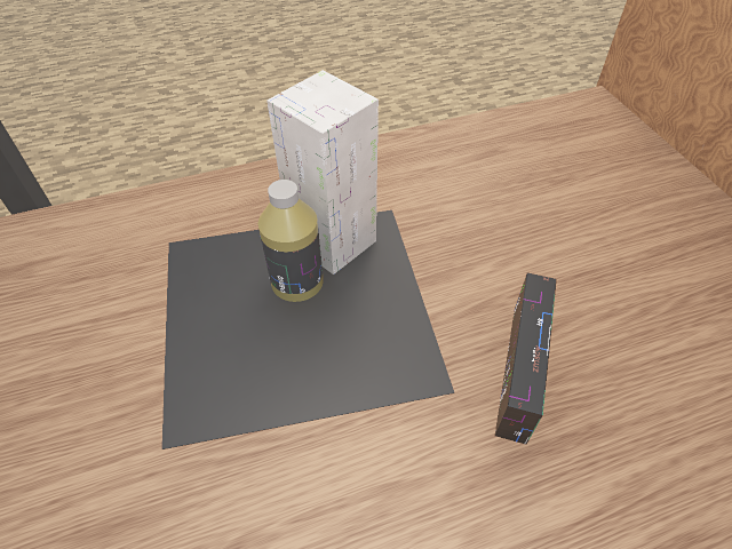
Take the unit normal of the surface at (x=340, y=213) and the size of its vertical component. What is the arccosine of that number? 90°
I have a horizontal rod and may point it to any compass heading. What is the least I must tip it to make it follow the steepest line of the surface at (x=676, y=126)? 90°
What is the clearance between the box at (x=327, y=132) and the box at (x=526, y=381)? 20 centimetres
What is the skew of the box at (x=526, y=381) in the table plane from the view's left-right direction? 73°
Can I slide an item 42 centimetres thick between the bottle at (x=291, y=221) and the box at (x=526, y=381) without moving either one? no
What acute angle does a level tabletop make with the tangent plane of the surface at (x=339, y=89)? 0°
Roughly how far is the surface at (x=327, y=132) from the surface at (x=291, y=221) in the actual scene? 10 centimetres
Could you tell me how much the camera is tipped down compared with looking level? 50°
